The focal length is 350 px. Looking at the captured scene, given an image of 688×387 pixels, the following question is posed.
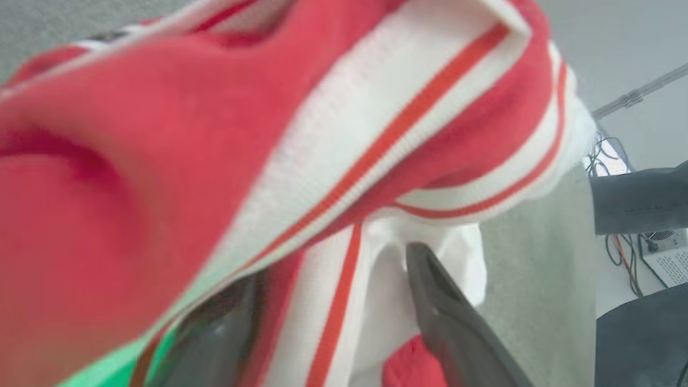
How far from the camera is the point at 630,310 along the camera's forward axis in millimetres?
513

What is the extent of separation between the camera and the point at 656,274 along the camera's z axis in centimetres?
138.0

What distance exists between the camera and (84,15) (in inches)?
5.58

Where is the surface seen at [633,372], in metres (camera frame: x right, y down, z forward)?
(0.420, 0.260, 0.498)

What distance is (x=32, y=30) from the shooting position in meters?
0.128

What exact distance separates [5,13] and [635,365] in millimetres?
731

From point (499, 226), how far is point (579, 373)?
0.127 m

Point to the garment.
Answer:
[328,348]

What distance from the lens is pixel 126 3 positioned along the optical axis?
0.155 meters

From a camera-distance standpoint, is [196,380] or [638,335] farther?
[638,335]

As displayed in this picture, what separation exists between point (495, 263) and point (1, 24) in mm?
268

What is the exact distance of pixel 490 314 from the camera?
208 millimetres

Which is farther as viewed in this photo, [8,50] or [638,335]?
[638,335]

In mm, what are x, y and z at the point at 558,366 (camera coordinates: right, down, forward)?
(146, 119, 238)

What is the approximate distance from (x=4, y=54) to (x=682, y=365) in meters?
0.727

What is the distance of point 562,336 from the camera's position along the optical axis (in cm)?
25.3

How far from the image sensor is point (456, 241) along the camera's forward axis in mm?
123

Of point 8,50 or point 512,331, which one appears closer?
point 8,50
